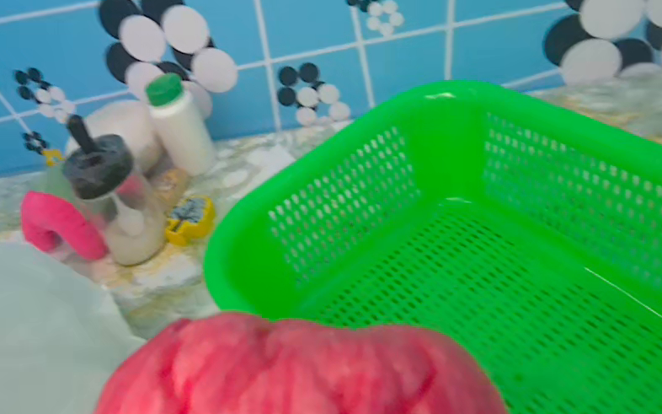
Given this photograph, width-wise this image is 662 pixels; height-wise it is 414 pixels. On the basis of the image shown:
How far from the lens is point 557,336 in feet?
1.35

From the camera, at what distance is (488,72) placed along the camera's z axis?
2.077 feet

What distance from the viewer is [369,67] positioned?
25.21 inches

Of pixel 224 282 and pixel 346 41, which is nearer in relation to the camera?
pixel 224 282

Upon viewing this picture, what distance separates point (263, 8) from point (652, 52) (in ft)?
1.31

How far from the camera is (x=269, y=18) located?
612 millimetres

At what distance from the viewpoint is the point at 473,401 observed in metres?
0.08

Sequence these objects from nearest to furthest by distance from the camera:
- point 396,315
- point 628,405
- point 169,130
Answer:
point 628,405
point 396,315
point 169,130

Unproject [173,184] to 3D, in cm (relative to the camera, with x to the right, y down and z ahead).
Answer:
(-17.9, -2.5, 62.5)

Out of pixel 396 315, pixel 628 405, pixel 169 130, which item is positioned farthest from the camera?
pixel 169 130

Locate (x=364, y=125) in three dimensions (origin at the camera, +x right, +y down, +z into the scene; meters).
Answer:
(0.026, -0.064, 0.464)

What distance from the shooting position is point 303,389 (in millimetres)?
75

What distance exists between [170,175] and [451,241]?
0.32 meters

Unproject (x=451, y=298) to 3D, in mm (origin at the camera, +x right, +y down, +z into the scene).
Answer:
(89, 63, 449)

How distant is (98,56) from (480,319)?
51.6 centimetres

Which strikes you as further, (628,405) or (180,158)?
(180,158)

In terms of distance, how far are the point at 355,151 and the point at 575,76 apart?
0.30 metres

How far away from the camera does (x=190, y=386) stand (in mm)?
74

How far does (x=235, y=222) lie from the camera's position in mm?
416

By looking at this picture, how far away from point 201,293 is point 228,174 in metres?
0.17

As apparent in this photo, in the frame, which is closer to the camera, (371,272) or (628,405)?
(628,405)

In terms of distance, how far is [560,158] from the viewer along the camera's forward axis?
16.90 inches

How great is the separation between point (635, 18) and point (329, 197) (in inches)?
14.46
